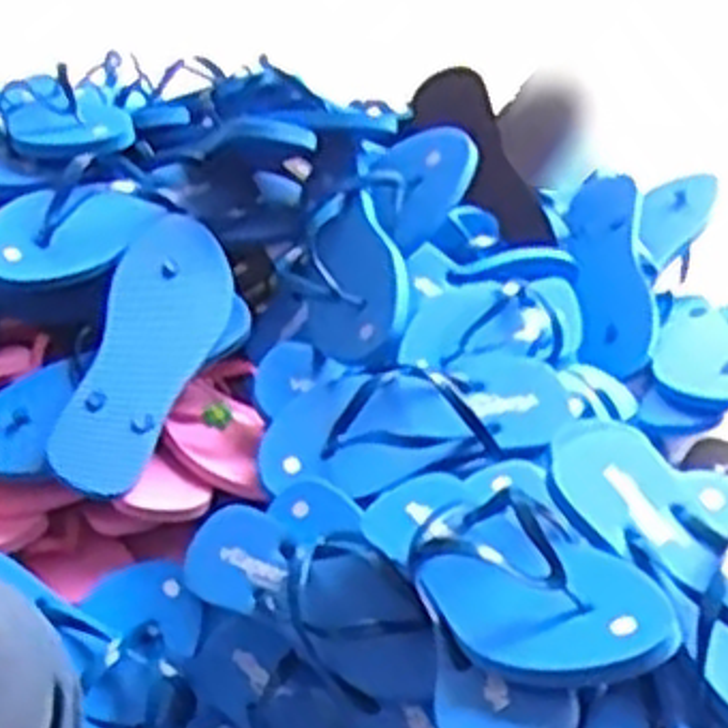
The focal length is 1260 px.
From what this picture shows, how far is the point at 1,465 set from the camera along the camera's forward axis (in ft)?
2.850

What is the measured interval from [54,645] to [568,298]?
760mm

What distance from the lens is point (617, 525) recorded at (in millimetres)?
718

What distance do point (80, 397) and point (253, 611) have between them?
19.6cm

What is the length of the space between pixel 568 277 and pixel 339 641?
498 mm

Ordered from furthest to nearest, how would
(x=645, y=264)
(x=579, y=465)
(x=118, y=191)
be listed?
(x=645, y=264) → (x=118, y=191) → (x=579, y=465)

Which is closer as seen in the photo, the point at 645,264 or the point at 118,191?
the point at 118,191

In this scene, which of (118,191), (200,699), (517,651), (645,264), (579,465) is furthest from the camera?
(645,264)

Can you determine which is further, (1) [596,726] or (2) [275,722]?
(2) [275,722]

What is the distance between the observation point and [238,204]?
1.033 meters

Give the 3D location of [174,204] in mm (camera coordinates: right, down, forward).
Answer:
(-147, -124, 987)

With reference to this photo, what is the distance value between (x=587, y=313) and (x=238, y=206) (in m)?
0.346

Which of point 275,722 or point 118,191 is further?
point 118,191

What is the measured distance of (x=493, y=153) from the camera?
1176 millimetres

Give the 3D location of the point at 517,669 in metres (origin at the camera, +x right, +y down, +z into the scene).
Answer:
(0.079, 0.157, 0.649)

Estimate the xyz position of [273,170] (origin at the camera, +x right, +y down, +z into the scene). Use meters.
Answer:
(-0.074, -0.156, 1.038)

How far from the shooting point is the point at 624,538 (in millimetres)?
711

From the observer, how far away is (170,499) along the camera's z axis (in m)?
0.888

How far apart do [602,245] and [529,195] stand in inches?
3.24

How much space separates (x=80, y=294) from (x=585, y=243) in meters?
0.526

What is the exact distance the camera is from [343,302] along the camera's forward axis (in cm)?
92.4

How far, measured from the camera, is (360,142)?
39.37 inches

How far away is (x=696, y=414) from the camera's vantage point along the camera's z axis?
42.10 inches
